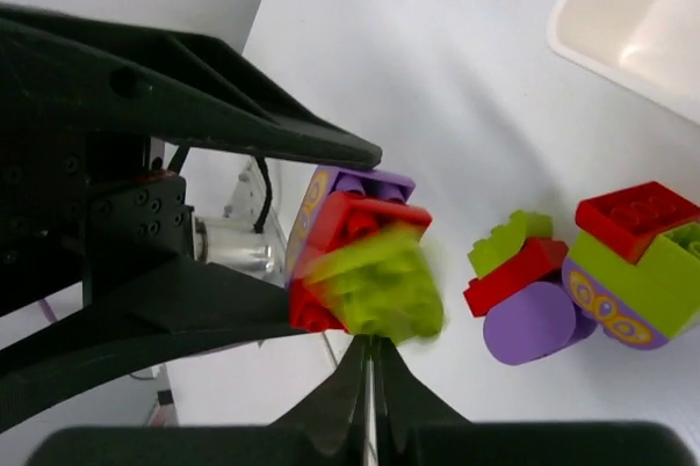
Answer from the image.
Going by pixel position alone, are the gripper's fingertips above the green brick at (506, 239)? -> no
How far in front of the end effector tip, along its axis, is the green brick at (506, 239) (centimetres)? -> 11.6
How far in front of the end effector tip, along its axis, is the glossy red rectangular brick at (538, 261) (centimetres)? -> 9.5
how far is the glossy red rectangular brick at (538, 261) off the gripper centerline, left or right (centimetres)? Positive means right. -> 9.3
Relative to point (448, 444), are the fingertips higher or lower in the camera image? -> higher
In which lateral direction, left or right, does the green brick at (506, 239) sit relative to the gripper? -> right
